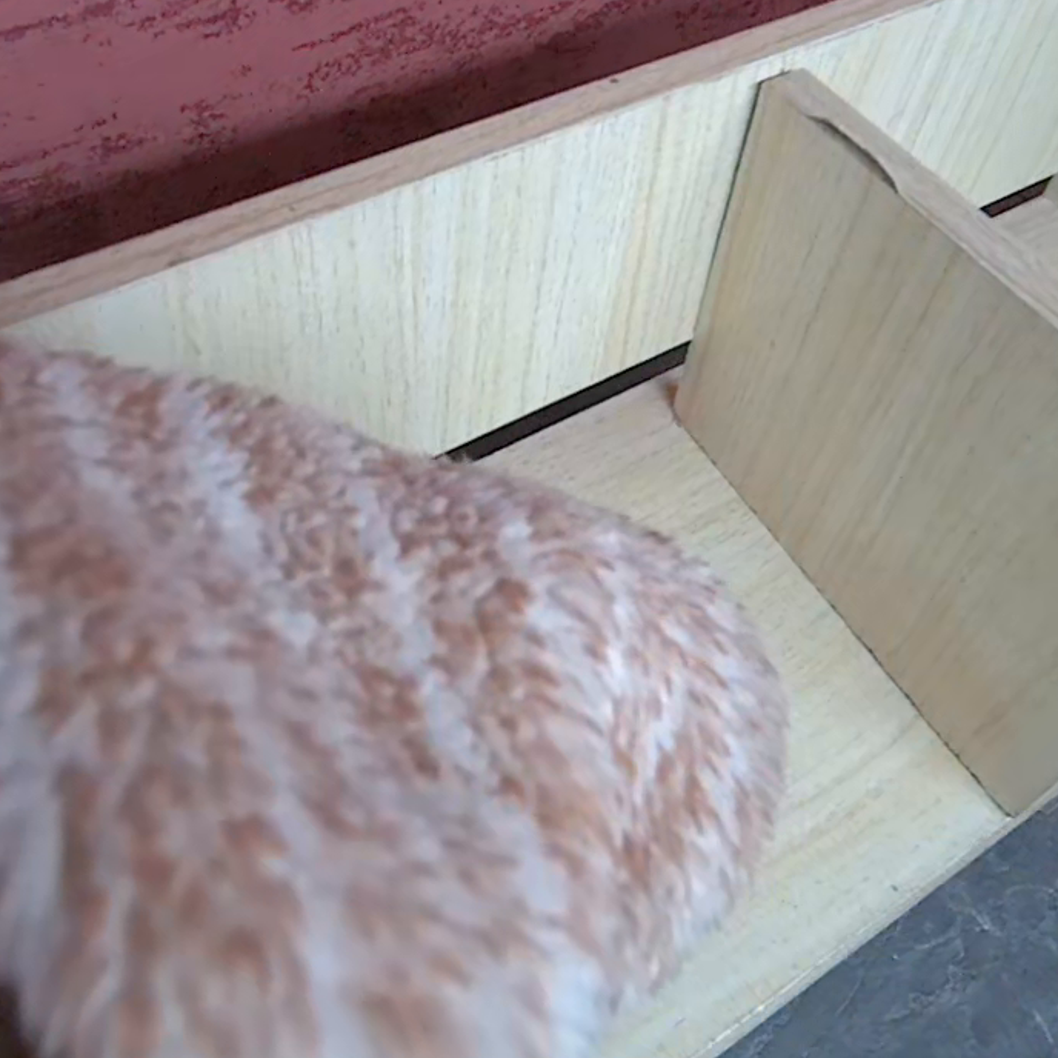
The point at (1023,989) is 0.0 centimetres above the work surface.
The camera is 49.2 centimetres above the work surface.
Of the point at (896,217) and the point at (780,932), the point at (780,932) is lower.
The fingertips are 38.8 centimetres off the work surface.
